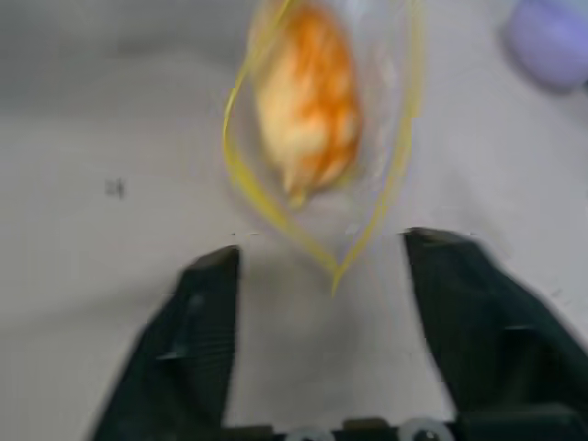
**Question:** What depth does the camera see the orange snack at 308,100 at, in centimeters?
**Answer:** 18.2

**Question:** Less than 30 centimetres from the camera: is that where the spot at 317,328 is? Return a boolean.
**Answer:** true

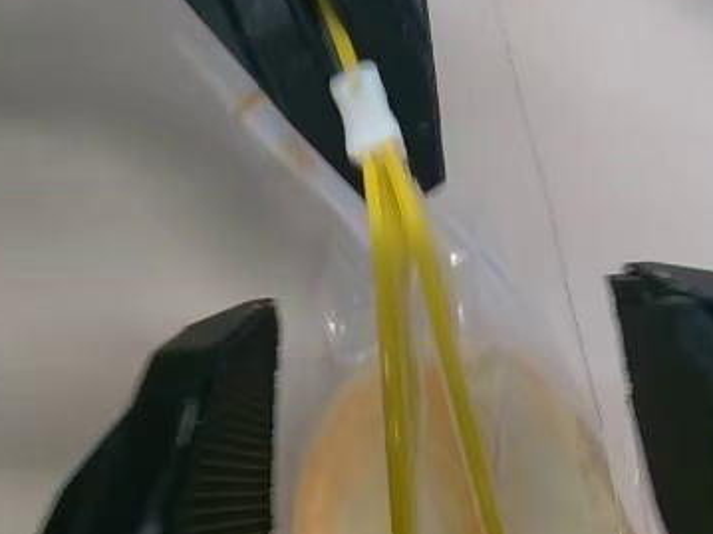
**Question:** What depth does the camera see the spot at 582,515 at, in centimeters?
**Answer:** 24.2

**Question:** Less than 19 centimetres from the camera: is that where the spot at 551,205 is? Return a boolean.
**Answer:** false

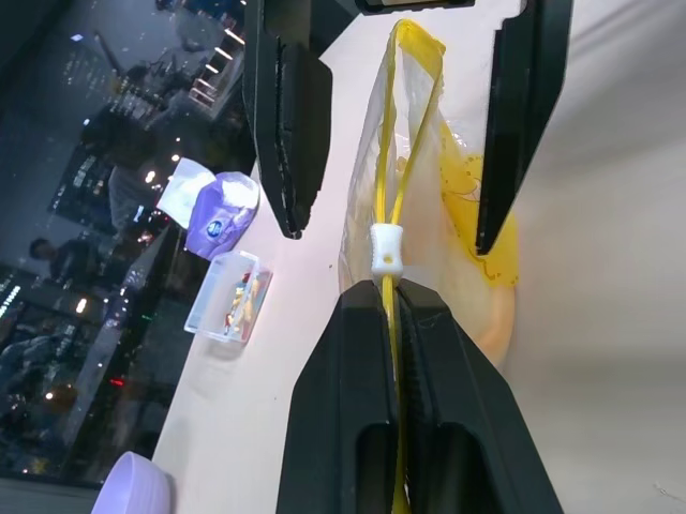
**Question:** What depth does the camera see the spot at 540,41 at, in centimeters?
**Answer:** 10.0

**Question:** Less than 5 centimetres from the camera: is that where the spot at 381,268 is? Return a boolean.
**Answer:** false

